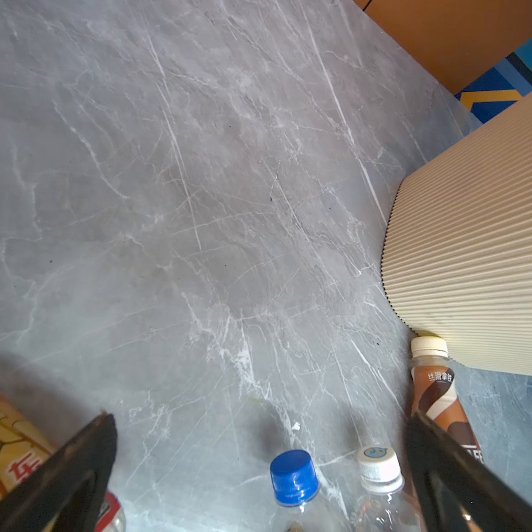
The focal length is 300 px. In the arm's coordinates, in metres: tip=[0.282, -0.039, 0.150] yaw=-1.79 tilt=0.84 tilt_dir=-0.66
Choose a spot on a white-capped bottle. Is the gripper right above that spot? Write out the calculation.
White-capped bottle: at (389, 508)
Where the gripper would land: (175, 388)
Gap right in the image ≈ 0.182 m
Gap up in the image ≈ -0.096 m
Image right, in the arm's axes = (cos(yaw), sin(yaw)) = (cos(-1.79), sin(-1.79)) = (-0.217, -0.976)
Image up, in the arm's axes = (-sin(yaw), cos(yaw)) = (0.976, -0.217)
Move = gap right × image right + gap up × image up = 0.182 × (-0.217, -0.976) + (-0.096) × (0.976, -0.217) = (-0.133, -0.157) m
New position = tip + move = (0.282, -0.039) + (-0.133, -0.157) = (0.149, -0.196) m
Length of the move = √((-0.133)² + (-0.157)²) = 0.206 m
Lined up (within 0.02 m)? 0.206 ≥ 0.02, so no
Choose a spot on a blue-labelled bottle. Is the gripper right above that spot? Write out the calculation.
Blue-labelled bottle: at (288, 477)
Where the gripper would land: (175, 388)
Gap right in the image ≈ 0.067 m
Gap up in the image ≈ -0.050 m
Image right, in the arm's axes = (cos(yaw), sin(yaw)) = (cos(-1.79), sin(-1.79)) = (-0.217, -0.976)
Image up, in the arm's axes = (-sin(yaw), cos(yaw)) = (0.976, -0.217)
Move = gap right × image right + gap up × image up = 0.067 × (-0.217, -0.976) + (-0.050) × (0.976, -0.217) = (-0.063, -0.055) m
New position = tip + move = (0.282, -0.039) + (-0.063, -0.055) = (0.219, -0.094) m
Length of the move = √((-0.063)² + (-0.055)²) = 0.084 m
Lined up (within 0.02 m)? 0.084 ≥ 0.02, so no
